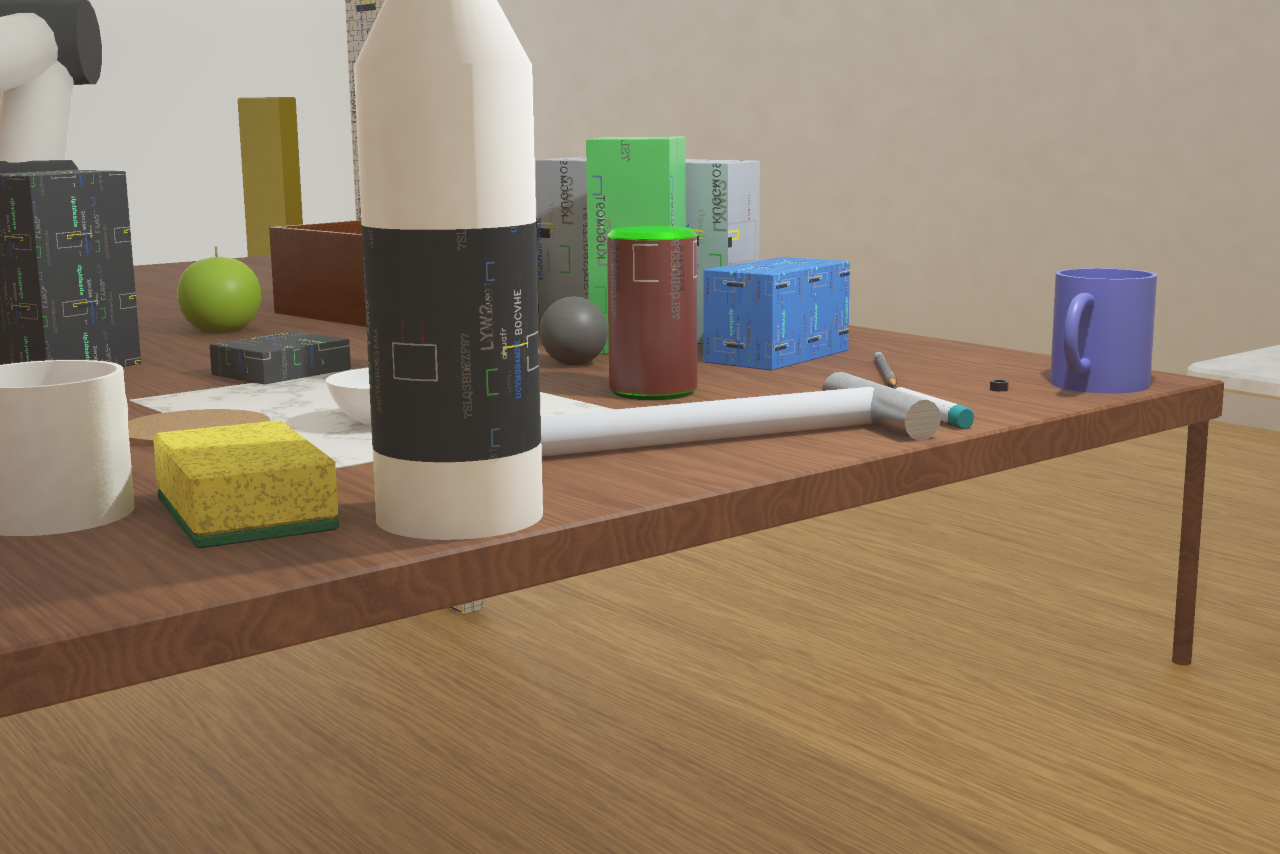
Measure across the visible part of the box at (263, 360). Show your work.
Real size ≈ 11.0 cm
Endpoints: (211, 368), (349, 347)
Size in the image = √((349 - 211)² + (368 - 347)²) = 140 px
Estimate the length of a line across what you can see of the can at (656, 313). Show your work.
Real size ≈ 6.4 cm
Endpoints: (608, 313), (696, 313)
Size in the image = 696 - 608 = 88 px
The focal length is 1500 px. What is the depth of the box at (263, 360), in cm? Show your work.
Depth = focal length × real size / size in the image = 1500 × 11.0 / 140 = 117.9 cm
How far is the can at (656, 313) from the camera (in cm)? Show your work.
Depth = focal length × real size / size in the image = 1500 × 6.4 / 88 = 109.1 cm
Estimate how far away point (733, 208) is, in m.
1.316
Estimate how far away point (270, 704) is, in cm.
217.6
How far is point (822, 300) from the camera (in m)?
1.263
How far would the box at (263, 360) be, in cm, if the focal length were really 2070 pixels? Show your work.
Depth = focal length × real size / size in the image = 2070 × 11.0 / 140 = 162.6 cm
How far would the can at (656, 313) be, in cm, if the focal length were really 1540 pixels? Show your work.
Depth = focal length × real size / size in the image = 1540 × 6.4 / 88 = 112.0 cm
